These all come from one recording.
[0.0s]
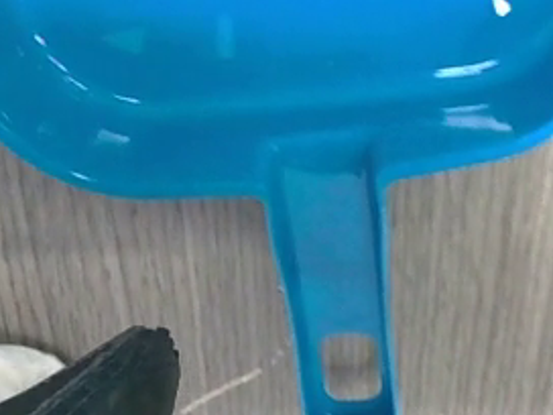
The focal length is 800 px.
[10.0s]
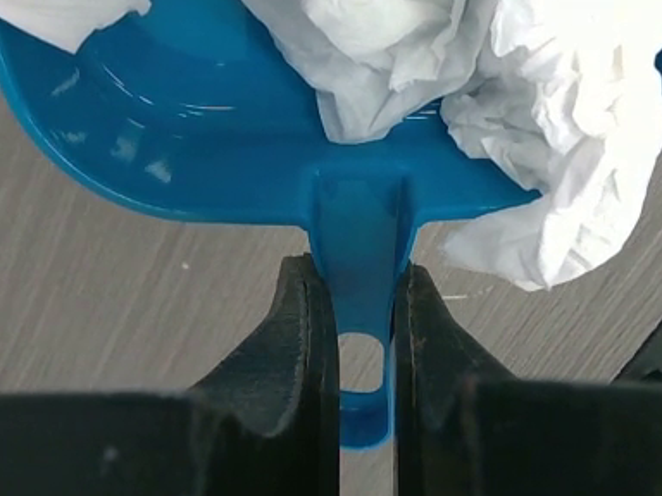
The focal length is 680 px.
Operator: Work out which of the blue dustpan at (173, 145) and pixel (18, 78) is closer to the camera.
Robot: pixel (18, 78)
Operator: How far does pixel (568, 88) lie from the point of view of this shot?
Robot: 90 mm
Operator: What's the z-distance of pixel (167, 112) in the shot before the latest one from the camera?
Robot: 158 mm
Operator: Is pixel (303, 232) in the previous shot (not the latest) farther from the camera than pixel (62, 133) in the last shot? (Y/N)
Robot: Y
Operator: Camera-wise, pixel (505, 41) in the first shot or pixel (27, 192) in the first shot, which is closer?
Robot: pixel (505, 41) in the first shot
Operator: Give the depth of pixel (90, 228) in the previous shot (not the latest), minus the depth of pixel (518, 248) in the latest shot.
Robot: 66 mm
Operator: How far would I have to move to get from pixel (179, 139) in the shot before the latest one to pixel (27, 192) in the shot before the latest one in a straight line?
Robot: 39 mm
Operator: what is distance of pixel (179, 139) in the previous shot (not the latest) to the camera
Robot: 152 mm
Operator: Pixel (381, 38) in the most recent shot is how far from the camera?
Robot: 99 mm
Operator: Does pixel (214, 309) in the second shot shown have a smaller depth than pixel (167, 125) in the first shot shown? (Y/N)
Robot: N
